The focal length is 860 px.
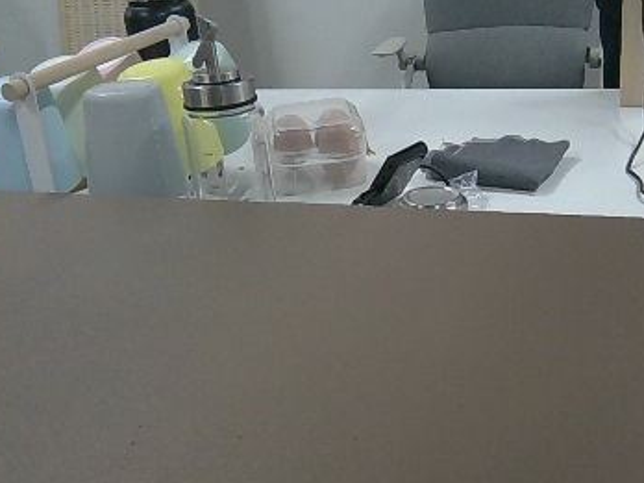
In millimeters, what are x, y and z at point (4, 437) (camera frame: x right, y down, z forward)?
(-125, 78, 350)

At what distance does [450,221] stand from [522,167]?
1.183 feet

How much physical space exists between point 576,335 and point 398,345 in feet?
0.256

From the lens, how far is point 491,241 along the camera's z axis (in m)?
0.470

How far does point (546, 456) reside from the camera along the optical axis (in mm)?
299

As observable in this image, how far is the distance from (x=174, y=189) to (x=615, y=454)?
0.435m

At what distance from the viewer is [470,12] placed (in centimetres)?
220.3

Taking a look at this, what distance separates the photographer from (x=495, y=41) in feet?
7.187

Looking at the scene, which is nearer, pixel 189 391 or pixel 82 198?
pixel 189 391

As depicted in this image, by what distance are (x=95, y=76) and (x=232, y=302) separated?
355mm

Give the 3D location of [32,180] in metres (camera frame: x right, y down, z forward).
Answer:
(-0.216, -0.046, 0.665)

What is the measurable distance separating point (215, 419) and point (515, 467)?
12.0 cm

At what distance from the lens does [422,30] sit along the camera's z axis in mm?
2433

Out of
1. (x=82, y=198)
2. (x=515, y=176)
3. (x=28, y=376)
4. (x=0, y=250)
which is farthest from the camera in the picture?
(x=515, y=176)

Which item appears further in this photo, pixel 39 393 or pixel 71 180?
pixel 71 180

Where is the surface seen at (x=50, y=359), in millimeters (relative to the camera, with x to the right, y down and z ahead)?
(-123, 54, 404)

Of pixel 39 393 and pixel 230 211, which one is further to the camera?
pixel 230 211

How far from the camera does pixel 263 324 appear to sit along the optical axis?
41.3cm

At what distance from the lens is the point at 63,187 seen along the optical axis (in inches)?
26.71

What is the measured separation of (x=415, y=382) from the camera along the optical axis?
353 mm

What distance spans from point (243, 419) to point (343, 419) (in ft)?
0.131

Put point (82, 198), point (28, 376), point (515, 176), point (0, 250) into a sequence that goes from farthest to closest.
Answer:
point (515, 176) > point (82, 198) > point (0, 250) > point (28, 376)

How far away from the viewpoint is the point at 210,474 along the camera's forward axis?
12.34 inches
